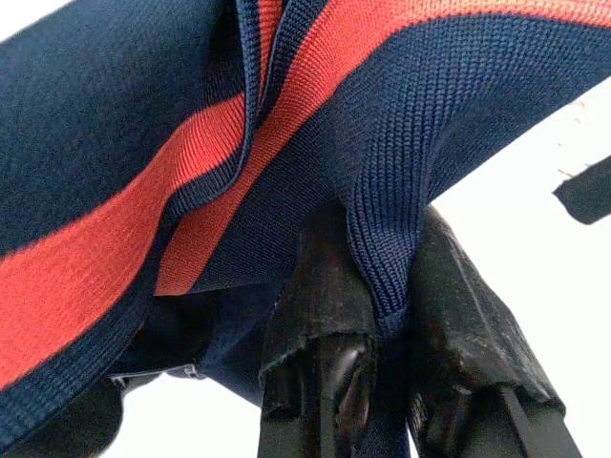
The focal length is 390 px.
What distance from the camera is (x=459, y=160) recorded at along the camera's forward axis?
6.8cm

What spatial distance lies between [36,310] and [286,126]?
6.1 centimetres

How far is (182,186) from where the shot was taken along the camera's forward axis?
0.089 metres

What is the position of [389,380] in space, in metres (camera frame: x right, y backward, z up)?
(0.014, -0.065, -0.026)

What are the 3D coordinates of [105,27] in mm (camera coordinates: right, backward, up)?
(-32, -62, 32)

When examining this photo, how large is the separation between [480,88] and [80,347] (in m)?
0.080

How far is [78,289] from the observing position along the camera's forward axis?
6.5 centimetres

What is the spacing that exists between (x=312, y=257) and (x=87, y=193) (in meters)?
0.038

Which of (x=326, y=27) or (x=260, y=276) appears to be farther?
(x=260, y=276)

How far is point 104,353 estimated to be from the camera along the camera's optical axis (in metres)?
0.074

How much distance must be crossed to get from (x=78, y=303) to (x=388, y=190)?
0.055m

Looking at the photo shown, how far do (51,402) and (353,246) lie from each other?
0.191 ft

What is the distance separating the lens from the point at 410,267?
2.59 inches

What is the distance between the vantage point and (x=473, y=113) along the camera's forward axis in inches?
2.42

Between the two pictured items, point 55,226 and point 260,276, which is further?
point 260,276

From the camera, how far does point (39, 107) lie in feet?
0.192

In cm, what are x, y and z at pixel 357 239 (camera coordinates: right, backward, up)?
(0.8, -6.3, -0.2)

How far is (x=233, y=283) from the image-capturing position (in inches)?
4.73

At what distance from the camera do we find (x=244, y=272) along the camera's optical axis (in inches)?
4.60

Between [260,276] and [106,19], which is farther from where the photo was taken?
[260,276]
